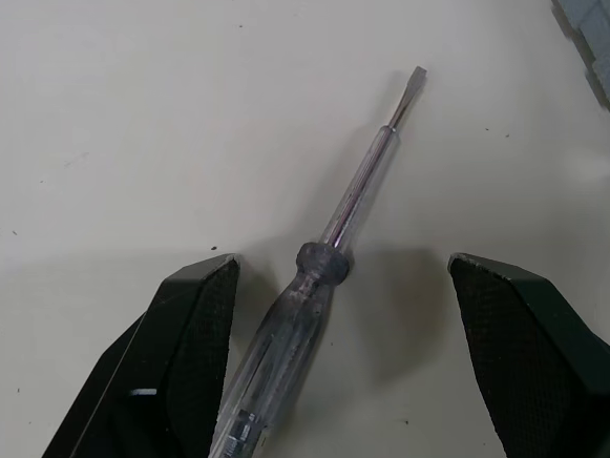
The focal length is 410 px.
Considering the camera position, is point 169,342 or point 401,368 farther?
point 401,368

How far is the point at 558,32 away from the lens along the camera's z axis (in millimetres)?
124

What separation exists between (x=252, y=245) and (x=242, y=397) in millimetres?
36

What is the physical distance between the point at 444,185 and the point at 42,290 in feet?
0.343

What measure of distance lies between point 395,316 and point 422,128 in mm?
52

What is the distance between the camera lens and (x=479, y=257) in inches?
3.79

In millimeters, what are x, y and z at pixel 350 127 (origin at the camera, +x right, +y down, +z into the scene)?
(12, -28, 113)

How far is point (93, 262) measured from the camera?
10.2 centimetres

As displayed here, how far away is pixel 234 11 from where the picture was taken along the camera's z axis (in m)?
0.125

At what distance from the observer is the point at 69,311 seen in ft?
0.325

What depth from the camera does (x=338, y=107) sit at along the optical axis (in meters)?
0.115

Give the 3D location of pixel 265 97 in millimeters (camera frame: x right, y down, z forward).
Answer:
(-11, -37, 116)

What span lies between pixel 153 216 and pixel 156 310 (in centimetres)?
4.2

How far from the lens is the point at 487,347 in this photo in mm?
84

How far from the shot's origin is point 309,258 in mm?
98

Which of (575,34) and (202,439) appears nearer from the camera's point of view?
(202,439)

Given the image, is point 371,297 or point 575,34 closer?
point 371,297

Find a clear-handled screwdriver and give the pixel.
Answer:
[328,248]
